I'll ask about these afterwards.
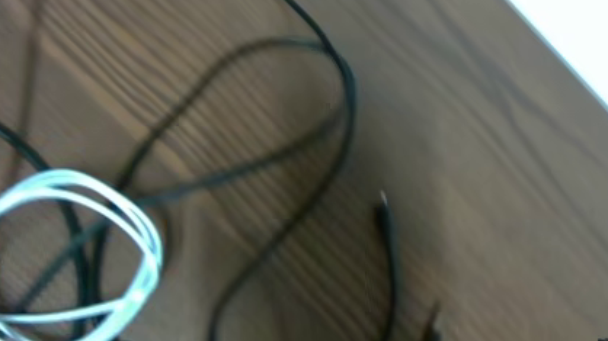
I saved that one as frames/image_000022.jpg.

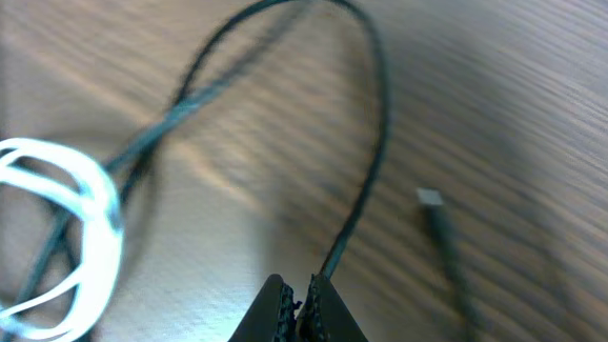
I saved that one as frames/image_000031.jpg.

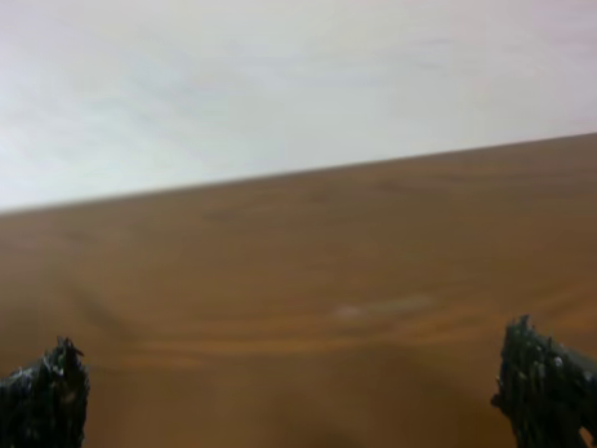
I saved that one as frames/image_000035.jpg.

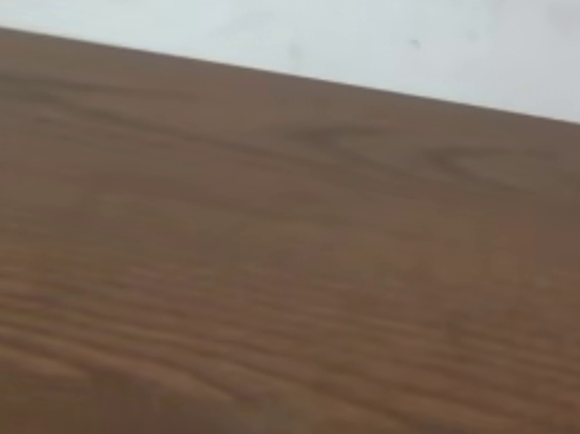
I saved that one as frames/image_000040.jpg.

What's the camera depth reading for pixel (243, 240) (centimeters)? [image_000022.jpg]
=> 28.7
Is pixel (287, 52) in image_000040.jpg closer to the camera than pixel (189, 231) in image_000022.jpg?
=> nope
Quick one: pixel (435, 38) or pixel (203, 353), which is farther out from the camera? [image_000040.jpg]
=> pixel (435, 38)
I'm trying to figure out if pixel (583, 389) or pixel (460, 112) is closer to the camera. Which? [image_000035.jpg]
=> pixel (583, 389)
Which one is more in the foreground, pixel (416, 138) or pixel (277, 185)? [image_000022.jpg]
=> pixel (277, 185)
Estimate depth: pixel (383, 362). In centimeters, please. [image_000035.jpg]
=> 30.7
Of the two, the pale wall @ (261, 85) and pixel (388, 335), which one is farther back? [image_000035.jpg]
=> pale wall @ (261, 85)
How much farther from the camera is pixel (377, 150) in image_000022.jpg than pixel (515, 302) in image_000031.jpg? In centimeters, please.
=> 18.8
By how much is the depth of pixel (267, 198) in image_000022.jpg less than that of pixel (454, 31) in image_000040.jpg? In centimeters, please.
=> 26.6
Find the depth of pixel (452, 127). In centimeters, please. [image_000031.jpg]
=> 17.0
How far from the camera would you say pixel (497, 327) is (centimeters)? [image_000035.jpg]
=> 32.1
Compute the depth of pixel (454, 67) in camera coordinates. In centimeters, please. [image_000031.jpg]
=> 17.8
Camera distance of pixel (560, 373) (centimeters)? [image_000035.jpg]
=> 7.6
